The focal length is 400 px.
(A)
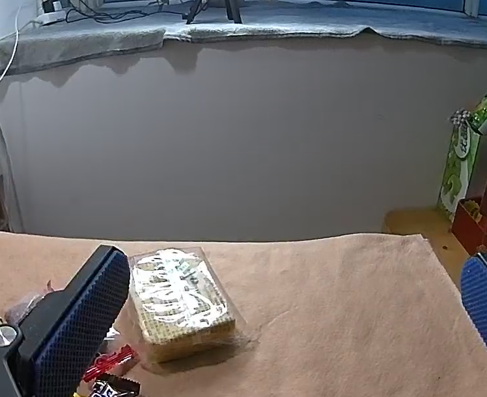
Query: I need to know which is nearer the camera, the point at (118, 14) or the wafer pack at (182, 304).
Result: The wafer pack at (182, 304).
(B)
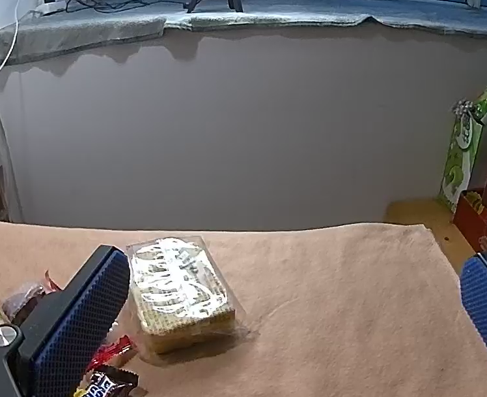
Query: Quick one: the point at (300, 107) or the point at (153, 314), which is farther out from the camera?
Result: The point at (300, 107).
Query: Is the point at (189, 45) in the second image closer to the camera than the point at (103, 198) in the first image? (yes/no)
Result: Yes.
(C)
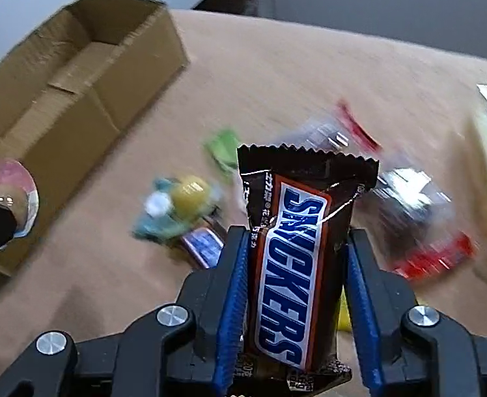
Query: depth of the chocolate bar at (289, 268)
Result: Around 111 mm.
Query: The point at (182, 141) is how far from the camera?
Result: Around 303 mm.
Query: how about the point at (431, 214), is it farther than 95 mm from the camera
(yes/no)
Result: Yes.
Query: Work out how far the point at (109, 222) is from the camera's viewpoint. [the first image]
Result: Around 948 mm.
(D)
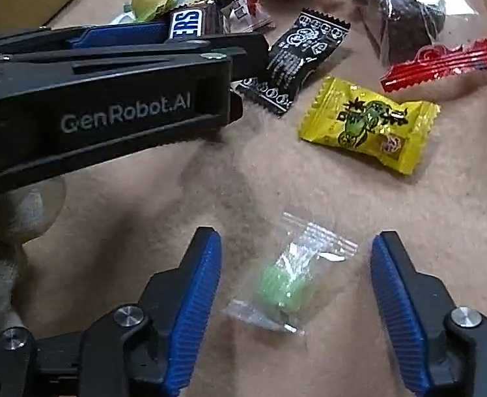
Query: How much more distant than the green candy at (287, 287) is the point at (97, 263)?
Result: Around 33 mm.
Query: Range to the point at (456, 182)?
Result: Around 127 mm.
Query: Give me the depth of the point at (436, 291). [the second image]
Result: Around 359 mm.
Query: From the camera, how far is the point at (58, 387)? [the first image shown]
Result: Around 76 mm.
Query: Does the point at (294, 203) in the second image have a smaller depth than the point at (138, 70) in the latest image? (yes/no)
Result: No.
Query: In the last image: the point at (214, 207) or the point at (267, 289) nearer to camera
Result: The point at (267, 289).
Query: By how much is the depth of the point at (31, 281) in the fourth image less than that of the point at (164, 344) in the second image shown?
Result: 164 mm.
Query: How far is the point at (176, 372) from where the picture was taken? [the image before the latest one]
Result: Around 73 mm.
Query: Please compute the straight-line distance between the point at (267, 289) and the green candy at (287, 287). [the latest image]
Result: Around 6 mm.
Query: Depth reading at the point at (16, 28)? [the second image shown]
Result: Around 719 mm.
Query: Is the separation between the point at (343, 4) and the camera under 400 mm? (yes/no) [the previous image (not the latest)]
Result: No.
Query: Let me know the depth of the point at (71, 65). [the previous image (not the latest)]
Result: Around 407 mm.
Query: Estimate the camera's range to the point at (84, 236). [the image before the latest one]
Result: Around 277 mm.
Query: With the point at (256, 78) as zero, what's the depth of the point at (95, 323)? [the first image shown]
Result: Around -689 mm.
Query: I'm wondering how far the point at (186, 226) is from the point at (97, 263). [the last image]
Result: Around 40 mm.
